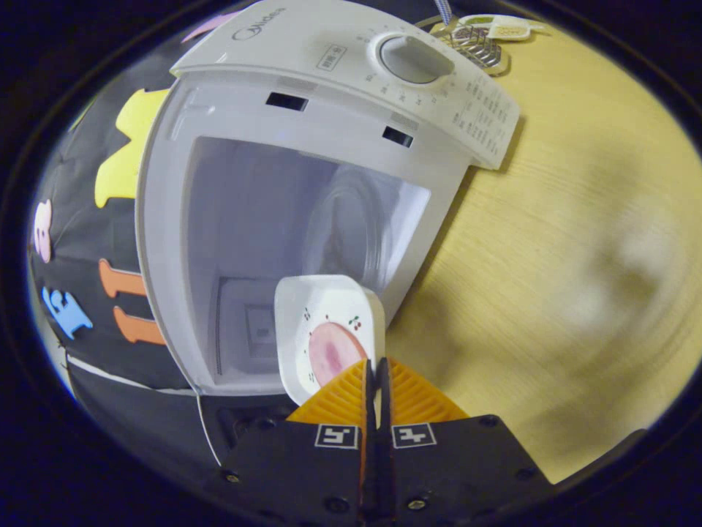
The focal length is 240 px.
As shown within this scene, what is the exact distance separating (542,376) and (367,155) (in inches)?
8.36

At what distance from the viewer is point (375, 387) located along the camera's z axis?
0.358ft

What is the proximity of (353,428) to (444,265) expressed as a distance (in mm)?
183

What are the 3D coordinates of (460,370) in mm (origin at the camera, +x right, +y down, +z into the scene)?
(94, 106, 170)

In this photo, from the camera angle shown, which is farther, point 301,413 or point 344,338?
point 344,338

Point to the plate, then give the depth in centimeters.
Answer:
(328, 333), 16.5 centimeters

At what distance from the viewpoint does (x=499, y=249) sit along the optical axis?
157 millimetres

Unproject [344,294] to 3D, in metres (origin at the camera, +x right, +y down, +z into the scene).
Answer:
(-0.004, 0.024, 0.160)

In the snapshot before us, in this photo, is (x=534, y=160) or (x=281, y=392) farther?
(x=281, y=392)

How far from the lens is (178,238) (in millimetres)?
120

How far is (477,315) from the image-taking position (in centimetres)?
16.7

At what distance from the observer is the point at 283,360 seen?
202mm

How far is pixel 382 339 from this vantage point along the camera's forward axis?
13.2cm

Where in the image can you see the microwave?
(308, 168)

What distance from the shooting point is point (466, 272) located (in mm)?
184

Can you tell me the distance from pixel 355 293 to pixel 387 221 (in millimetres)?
97

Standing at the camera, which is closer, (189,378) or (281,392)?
(189,378)

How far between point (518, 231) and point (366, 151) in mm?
128

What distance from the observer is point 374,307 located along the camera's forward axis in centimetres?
13.4
